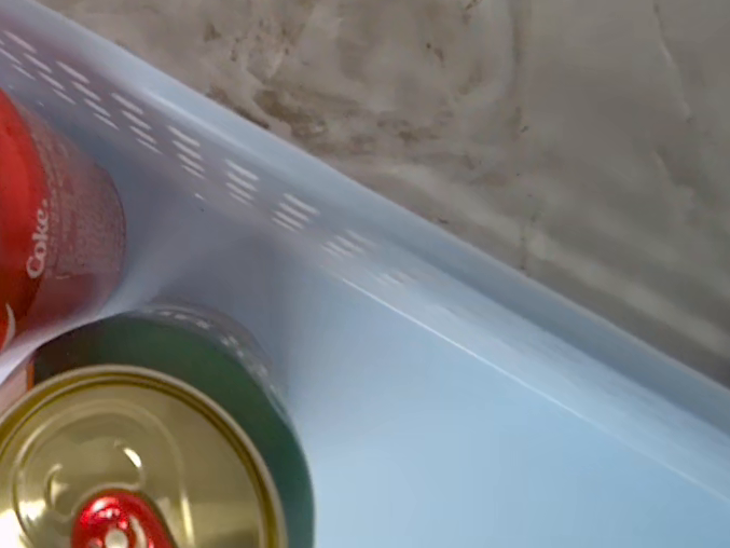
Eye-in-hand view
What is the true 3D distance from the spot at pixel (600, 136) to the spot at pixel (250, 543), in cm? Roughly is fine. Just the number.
17
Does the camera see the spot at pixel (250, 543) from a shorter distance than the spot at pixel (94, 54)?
Yes.
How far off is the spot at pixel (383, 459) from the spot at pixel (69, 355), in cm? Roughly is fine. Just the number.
13
